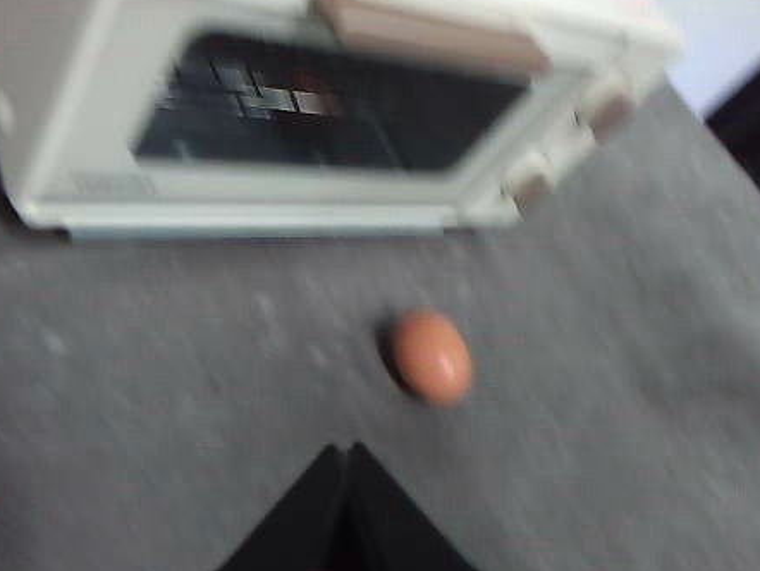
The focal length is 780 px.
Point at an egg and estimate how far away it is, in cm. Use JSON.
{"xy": [430, 355], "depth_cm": 46.6}
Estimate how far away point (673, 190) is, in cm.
86.7
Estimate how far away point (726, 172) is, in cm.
98.6
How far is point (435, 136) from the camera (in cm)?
46.6
